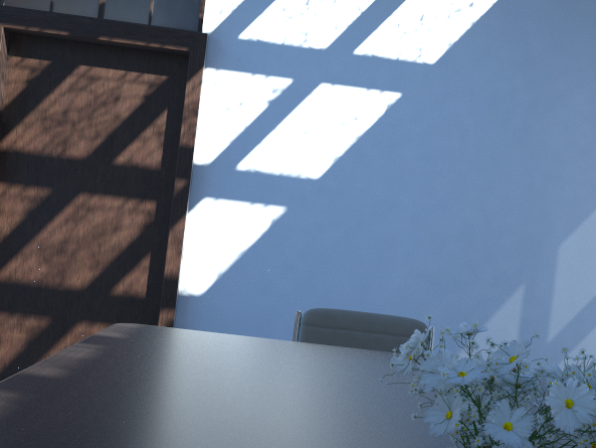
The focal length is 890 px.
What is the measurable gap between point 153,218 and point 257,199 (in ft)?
2.34

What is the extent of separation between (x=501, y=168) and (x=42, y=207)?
10.1 feet

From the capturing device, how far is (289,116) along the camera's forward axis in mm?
5980

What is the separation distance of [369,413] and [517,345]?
1.05 metres

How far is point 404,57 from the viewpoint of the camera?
599 cm

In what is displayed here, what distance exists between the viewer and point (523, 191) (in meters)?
5.99

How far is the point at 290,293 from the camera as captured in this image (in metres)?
5.97

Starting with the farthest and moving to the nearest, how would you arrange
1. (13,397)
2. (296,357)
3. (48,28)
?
(48,28) → (296,357) → (13,397)

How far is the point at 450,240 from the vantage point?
19.6 ft

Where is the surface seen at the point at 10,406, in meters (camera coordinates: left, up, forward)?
(0.54, -0.34, 1.70)

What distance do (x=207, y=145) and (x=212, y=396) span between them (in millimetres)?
4083

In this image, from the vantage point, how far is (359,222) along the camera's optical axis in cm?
597

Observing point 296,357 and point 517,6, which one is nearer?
point 296,357

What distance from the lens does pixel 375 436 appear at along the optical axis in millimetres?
1777

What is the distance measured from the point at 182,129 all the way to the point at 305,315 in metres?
2.70

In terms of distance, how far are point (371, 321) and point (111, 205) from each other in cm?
299

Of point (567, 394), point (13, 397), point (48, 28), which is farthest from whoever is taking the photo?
point (48, 28)

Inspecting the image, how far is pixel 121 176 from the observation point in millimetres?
6023

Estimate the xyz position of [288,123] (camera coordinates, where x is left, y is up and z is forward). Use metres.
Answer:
(0.06, 0.67, 5.98)

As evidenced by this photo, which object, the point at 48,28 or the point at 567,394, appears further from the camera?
the point at 48,28

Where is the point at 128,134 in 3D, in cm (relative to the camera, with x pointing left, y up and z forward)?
(113, 59, 603)

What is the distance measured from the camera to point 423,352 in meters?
1.02

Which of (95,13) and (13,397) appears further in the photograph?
(95,13)
